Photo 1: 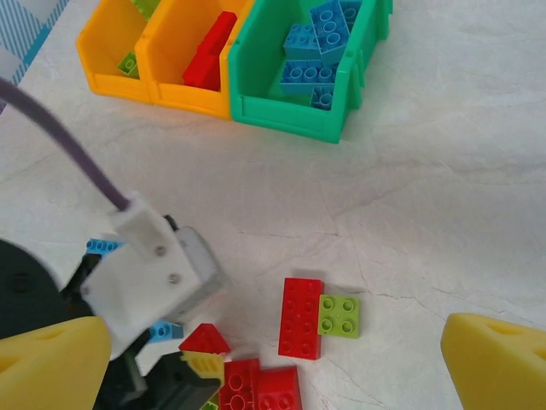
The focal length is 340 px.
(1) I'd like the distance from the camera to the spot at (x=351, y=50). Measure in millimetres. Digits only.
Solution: 279
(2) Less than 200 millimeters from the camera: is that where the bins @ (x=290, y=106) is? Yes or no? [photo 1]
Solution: No
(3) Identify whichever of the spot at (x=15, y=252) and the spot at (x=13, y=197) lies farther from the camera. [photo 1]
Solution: spot at (x=13, y=197)
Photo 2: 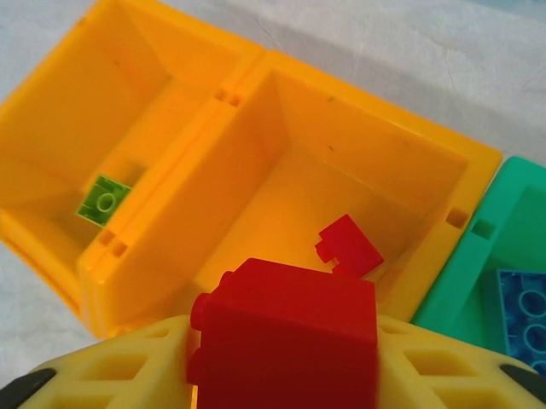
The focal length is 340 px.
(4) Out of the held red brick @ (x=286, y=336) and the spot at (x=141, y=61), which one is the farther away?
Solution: spot at (x=141, y=61)
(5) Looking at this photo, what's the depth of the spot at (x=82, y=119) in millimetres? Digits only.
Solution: 230
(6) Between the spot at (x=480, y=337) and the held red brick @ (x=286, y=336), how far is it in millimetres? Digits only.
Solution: 160
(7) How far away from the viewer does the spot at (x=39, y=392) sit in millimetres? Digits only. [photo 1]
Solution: 67
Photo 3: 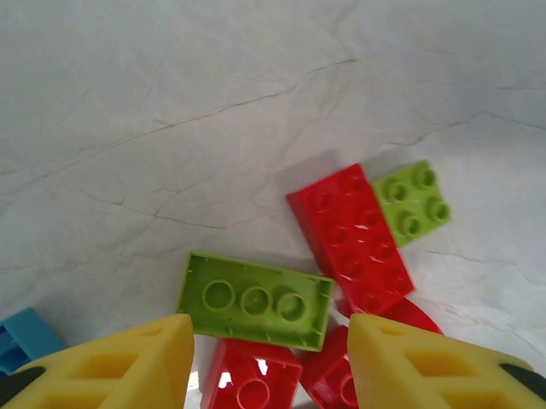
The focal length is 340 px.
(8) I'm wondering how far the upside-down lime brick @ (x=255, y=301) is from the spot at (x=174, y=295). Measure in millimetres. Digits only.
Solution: 35
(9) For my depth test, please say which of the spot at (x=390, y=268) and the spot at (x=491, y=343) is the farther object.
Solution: spot at (x=491, y=343)
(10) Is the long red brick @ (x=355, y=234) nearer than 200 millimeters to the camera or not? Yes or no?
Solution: Yes
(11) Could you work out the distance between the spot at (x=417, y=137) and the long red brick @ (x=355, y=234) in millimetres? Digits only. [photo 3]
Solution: 71
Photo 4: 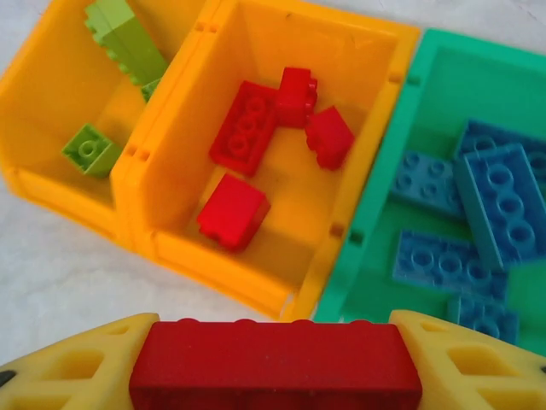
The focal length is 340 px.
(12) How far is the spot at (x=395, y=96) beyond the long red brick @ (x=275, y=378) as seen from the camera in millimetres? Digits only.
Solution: 109
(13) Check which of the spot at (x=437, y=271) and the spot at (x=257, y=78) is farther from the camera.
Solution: spot at (x=257, y=78)
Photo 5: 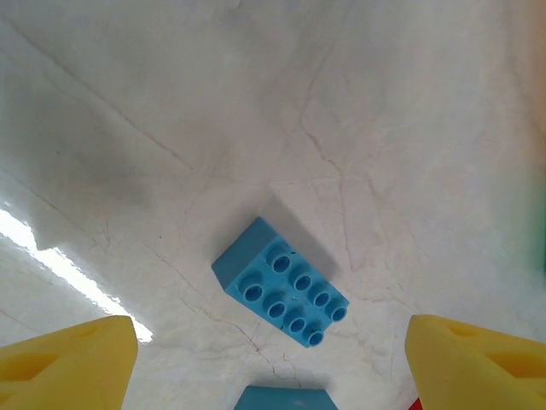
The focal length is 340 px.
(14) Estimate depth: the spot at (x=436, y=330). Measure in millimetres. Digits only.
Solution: 79
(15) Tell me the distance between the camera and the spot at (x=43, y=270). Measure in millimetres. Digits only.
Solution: 119
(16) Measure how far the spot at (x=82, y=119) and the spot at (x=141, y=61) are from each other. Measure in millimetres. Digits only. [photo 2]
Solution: 59
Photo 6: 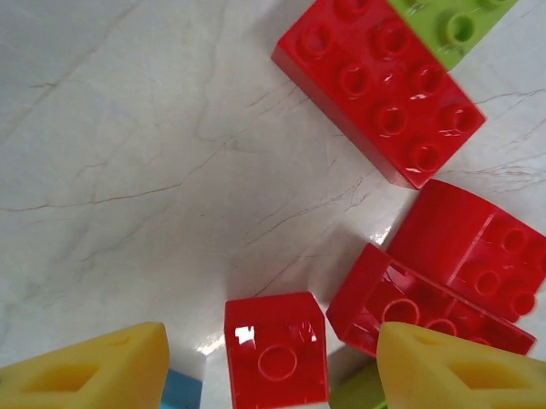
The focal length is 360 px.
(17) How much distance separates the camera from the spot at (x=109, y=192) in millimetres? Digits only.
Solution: 122
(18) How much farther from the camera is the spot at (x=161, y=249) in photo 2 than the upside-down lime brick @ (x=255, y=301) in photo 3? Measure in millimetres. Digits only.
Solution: 26
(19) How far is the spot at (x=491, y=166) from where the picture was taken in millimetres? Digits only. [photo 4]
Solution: 188
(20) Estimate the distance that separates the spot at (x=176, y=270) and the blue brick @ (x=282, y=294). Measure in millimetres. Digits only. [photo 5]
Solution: 47
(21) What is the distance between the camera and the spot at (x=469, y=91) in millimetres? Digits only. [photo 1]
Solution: 312
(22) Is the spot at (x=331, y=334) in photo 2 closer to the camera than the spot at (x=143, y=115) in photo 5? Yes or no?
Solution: Yes
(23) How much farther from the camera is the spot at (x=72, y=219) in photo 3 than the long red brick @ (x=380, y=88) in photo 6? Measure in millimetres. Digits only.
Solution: 28
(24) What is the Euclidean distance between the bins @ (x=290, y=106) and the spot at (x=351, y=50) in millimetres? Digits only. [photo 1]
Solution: 71
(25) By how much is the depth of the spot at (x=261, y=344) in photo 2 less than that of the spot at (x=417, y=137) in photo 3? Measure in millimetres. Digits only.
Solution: 105
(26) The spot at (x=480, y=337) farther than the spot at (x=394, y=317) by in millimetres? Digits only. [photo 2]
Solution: 54
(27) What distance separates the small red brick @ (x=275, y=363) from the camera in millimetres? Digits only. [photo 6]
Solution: 116
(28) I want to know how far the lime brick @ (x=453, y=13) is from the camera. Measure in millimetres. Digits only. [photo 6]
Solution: 106
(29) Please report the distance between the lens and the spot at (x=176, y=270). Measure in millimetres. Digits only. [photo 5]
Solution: 141
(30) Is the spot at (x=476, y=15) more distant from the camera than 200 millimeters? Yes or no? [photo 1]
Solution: Yes
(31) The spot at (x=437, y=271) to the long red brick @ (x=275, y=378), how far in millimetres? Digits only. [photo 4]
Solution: 167
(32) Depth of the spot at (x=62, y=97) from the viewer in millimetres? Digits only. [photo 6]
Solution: 116
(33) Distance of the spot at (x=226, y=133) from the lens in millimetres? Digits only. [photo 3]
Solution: 152
